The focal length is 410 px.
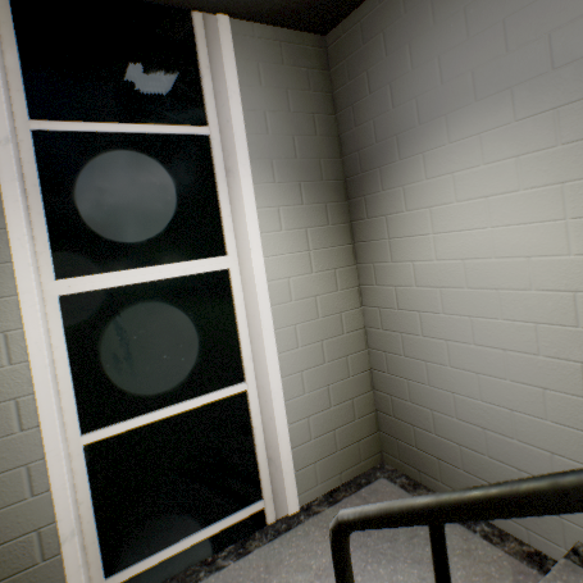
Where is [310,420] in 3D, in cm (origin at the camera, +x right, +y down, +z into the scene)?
(15, 91, 302)

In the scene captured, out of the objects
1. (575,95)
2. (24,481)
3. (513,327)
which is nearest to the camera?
(575,95)

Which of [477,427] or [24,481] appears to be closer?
[24,481]

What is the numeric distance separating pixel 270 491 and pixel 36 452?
1.52m

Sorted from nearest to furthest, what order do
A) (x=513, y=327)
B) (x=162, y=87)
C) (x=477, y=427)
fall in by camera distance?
1. (x=513, y=327)
2. (x=477, y=427)
3. (x=162, y=87)

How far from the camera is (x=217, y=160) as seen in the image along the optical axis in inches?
109

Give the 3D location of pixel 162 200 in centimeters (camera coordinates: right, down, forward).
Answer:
(-81, -59, 265)

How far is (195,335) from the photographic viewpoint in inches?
110

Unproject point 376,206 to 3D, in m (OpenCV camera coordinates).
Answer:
(0.61, -0.61, 2.83)

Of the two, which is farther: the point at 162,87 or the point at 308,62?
the point at 308,62

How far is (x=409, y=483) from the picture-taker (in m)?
3.02

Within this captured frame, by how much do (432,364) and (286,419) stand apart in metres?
1.05

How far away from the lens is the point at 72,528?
232 cm

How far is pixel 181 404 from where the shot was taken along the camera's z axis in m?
2.75

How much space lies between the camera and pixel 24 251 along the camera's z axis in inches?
84.7

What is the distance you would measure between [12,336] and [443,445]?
256cm

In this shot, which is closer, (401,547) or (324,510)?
(401,547)

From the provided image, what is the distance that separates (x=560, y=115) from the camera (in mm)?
1665

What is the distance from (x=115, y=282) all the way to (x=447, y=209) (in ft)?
6.57

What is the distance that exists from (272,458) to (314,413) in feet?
1.35

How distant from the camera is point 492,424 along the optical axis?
234 cm

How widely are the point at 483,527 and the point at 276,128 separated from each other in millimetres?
2839

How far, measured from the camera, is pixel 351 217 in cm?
310
